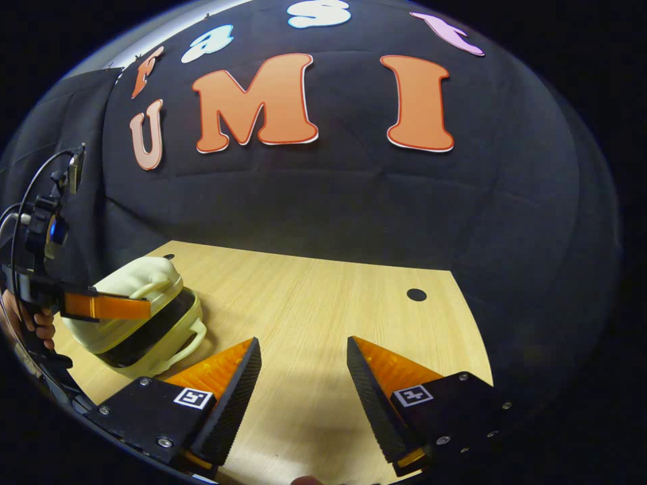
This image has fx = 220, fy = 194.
<question>How far would I have to move to get from the light wooden table seen at 324,302 to the spot at pixel 401,341 in a straight line? Tell me briefly.</question>
<answer>roughly 0.201 metres</answer>
<question>which one closer to camera, the light wooden table seen at 324,302 or the spot at pixel 176,198? Tell me briefly.</question>
<answer>The light wooden table seen at 324,302, it seems.</answer>
<question>The spot at pixel 415,206 is how far from the camera? Tell me briefly.</question>
<answer>0.479 metres or so.</answer>
